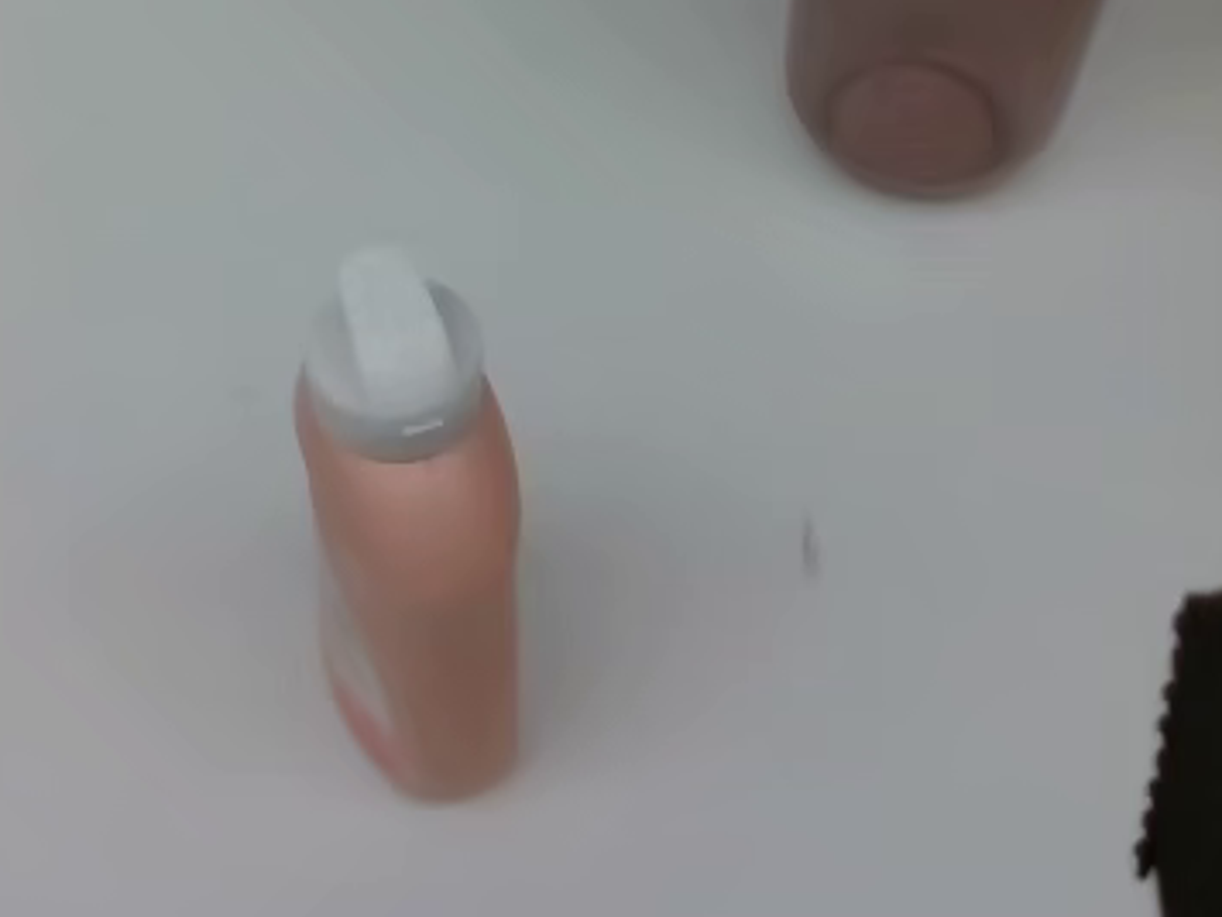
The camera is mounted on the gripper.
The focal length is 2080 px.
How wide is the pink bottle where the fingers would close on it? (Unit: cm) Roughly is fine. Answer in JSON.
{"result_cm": 3}
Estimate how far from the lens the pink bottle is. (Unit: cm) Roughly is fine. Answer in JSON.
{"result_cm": 32}
